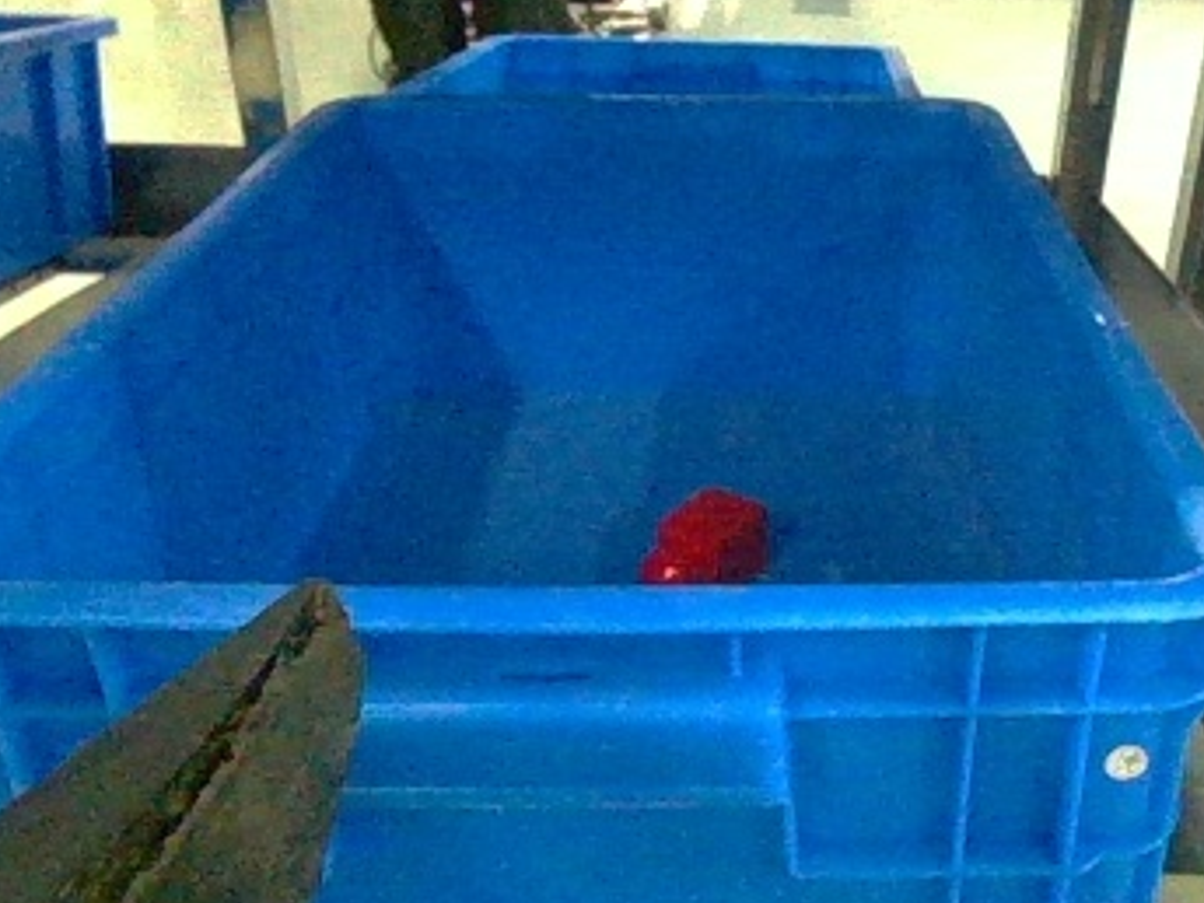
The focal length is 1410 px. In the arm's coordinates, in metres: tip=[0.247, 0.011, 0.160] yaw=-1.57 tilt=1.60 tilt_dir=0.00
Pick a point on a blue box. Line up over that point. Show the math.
Blue box: pixel (820, 817)
Where the gripper would land: below the picture
Error right in the picture ≈ 0.000 m
Error up in the picture ≈ 0.154 m
Picture right, in the arm's axes = (cos(yaw), sin(yaw)) = (cos(-1.57), sin(-1.57)) = (0.001, -1.000)
Picture up, in the arm's axes = (-sin(yaw), cos(yaw)) = (1.000, 0.001)
Move = error right * picture right + error up * picture up = 0.000 * (0.001, -1.000) + 0.154 * (1.000, 0.001) = (0.154, 0.000) m
Goal = tip + move = (0.247, 0.011) + (0.154, 0.000) = (0.401, 0.011) m
Distance to move = sqrt(0.154^2 + 0.000^2) = 0.154 m
Already lined up (within 0.02 m)? 0.154 >= 0.02, so no
